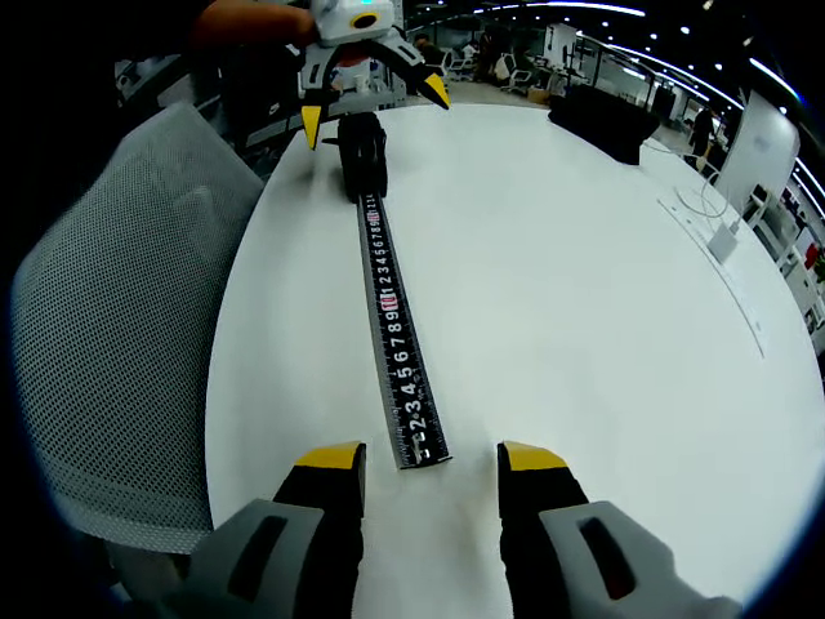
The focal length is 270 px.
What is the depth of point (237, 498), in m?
0.11
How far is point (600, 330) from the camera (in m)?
0.17
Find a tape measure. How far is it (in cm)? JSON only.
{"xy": [417, 435], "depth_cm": 12.9}
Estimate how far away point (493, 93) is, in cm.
317.8
